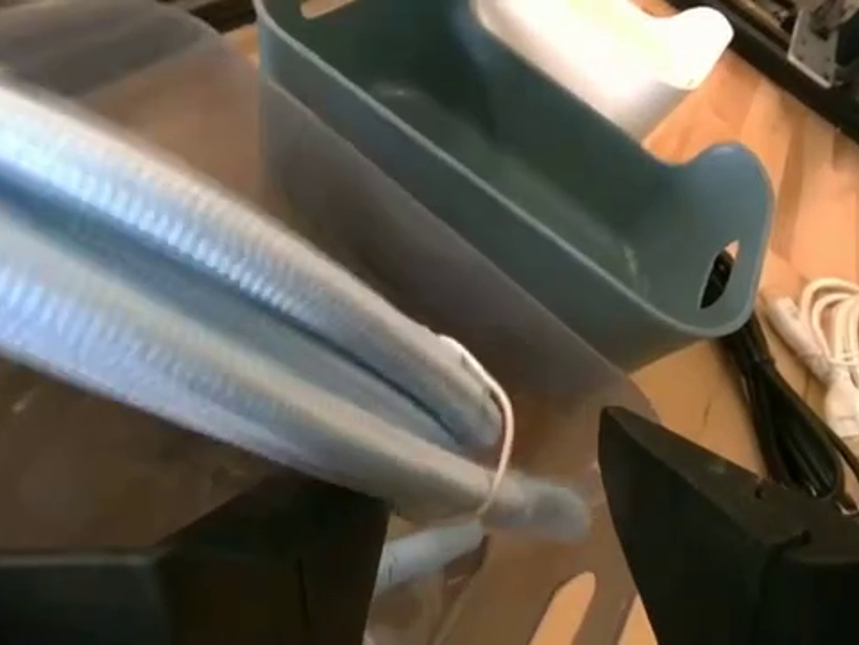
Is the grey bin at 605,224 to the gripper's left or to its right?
Right.
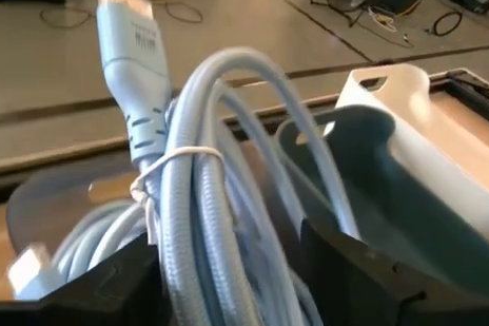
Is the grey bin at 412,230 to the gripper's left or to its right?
Right.
